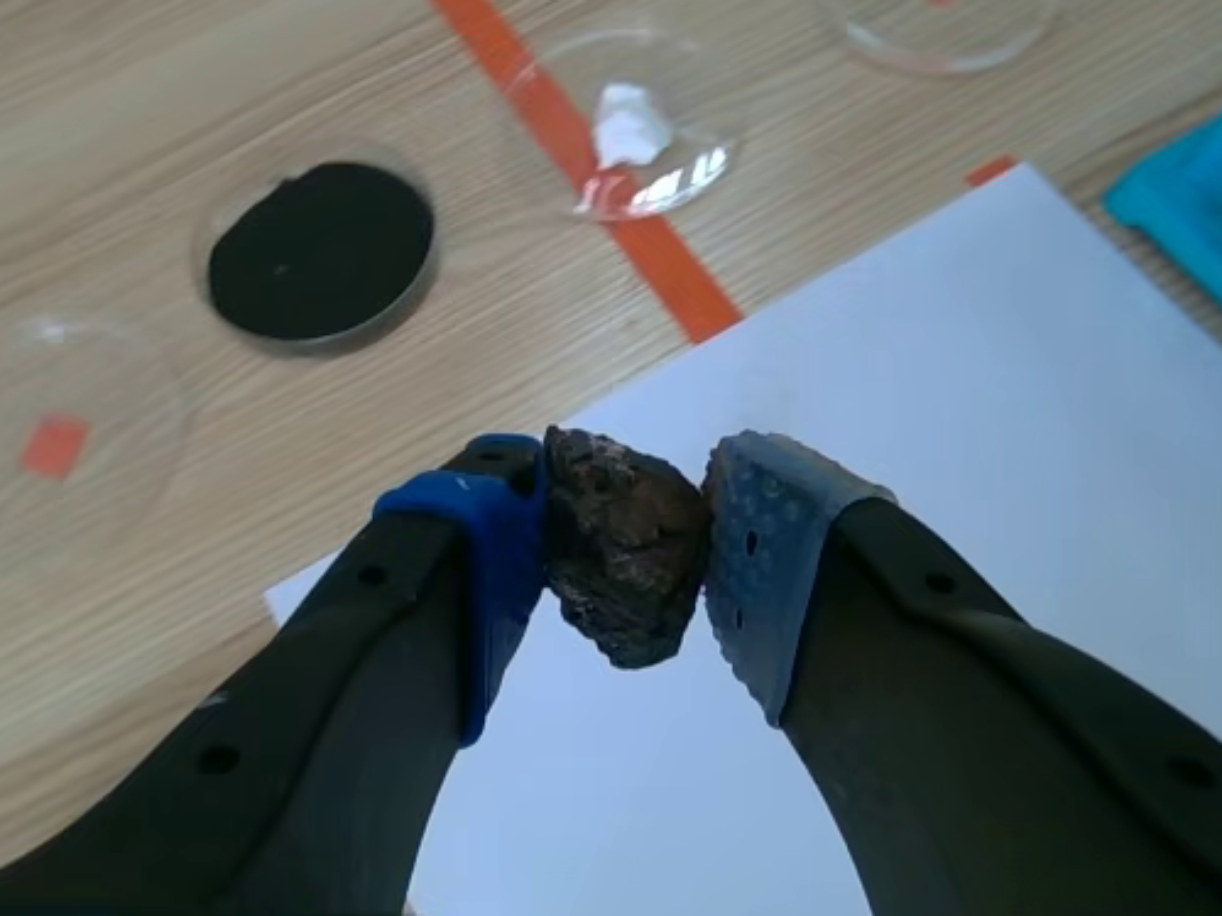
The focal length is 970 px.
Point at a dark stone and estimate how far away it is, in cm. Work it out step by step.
Position in the image: (620, 564)
Edges: (627, 447), (631, 670)
Apparent size = sqrt((631 - 627)^2 + (670 - 447)^2) = 223 px
Actual size ≈ 3.2 cm
Depth = focal length * actual size / apparent size = 970 * 3.2 / 223 = 13.9 cm
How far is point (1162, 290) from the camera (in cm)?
30.7
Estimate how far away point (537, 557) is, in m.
0.134
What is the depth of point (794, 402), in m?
0.303
